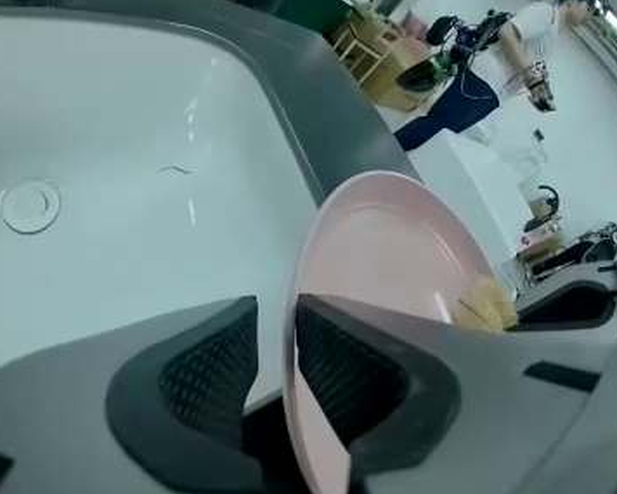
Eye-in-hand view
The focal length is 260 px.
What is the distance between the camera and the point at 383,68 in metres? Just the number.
2.071

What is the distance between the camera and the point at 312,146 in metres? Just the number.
0.215

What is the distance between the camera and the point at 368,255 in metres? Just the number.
0.190

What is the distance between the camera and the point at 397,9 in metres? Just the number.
2.649

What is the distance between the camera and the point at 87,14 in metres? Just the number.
0.108

